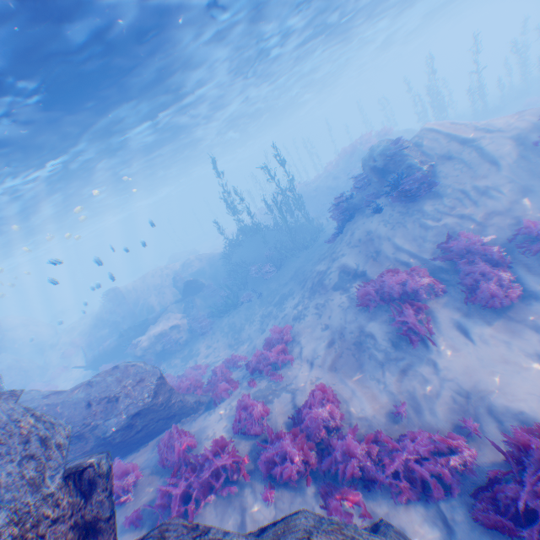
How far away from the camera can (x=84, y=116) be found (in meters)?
13.6

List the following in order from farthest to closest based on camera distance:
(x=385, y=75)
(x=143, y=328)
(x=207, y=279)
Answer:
(x=385, y=75), (x=207, y=279), (x=143, y=328)

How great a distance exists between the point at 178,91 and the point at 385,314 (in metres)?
17.4

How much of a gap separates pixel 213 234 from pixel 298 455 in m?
56.6

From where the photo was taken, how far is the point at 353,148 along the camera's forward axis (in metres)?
25.3

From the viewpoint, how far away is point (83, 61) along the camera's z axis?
10.0m

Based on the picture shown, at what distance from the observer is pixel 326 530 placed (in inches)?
148

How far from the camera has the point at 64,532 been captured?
3.56m

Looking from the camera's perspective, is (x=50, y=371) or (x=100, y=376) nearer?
(x=100, y=376)

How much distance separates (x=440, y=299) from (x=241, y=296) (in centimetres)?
1314

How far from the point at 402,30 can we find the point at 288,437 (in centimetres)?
4672

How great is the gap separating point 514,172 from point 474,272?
4.44 m

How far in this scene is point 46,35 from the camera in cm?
823

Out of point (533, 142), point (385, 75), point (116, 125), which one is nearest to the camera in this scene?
point (533, 142)

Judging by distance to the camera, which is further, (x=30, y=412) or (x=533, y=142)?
(x=533, y=142)

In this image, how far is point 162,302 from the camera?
845 inches

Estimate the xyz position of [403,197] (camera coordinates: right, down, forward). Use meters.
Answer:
(5.48, -2.99, 11.05)

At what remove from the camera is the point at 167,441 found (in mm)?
7340

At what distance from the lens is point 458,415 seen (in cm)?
616

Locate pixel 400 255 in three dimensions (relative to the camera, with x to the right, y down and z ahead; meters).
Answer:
(5.00, -0.57, 10.36)

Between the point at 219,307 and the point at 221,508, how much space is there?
14.5 m

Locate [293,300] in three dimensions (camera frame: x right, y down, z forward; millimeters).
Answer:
(1269, 1684, 14766)

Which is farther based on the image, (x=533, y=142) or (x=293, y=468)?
(x=533, y=142)
